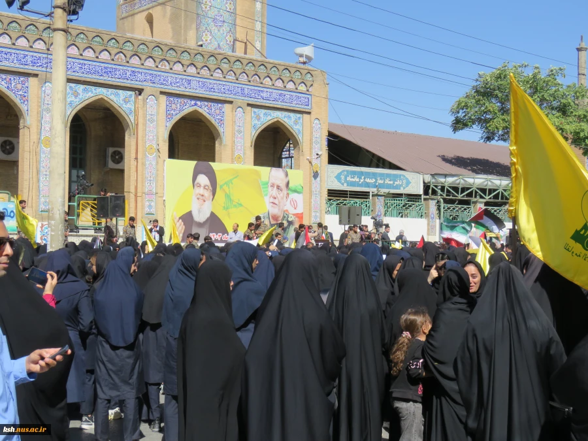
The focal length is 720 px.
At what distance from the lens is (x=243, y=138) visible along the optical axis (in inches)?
809

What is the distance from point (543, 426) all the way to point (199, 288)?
201cm

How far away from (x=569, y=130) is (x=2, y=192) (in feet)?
59.9

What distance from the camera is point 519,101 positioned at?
165 inches

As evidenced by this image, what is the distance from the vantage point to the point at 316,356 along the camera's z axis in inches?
147

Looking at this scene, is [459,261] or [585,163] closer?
[459,261]

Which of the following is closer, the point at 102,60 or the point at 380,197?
the point at 102,60

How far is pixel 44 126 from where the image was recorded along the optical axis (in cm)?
1727

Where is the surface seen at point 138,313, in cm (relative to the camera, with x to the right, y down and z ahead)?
(-119, 71, 548)

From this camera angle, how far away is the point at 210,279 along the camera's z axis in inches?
165

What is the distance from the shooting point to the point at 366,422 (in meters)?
4.34

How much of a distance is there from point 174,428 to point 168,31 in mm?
20641

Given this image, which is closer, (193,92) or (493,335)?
(493,335)

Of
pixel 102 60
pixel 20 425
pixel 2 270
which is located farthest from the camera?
pixel 102 60

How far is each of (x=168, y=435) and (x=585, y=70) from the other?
34.3 m

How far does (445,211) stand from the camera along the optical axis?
24922 millimetres

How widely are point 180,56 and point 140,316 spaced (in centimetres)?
1482

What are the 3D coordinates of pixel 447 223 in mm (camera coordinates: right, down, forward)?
(2814, 48, 13125)

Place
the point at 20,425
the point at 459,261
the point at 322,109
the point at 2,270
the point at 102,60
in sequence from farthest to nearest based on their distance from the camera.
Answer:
the point at 322,109 → the point at 102,60 → the point at 459,261 → the point at 20,425 → the point at 2,270

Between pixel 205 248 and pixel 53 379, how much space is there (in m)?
5.23

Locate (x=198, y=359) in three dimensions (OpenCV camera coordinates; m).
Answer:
(-0.55, 0.80, 4.13)

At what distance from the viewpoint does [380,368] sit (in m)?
4.40

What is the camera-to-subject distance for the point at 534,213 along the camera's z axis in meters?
4.02
